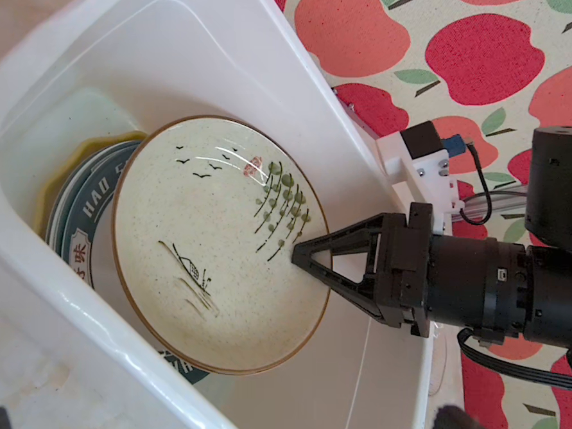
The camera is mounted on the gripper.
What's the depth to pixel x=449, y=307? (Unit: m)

0.267 m

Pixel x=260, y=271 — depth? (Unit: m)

0.317 m

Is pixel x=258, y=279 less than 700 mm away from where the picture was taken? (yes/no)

yes

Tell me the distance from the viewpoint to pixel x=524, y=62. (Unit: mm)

667 mm

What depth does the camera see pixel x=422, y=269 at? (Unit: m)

0.261 m

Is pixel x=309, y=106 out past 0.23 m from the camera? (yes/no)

yes

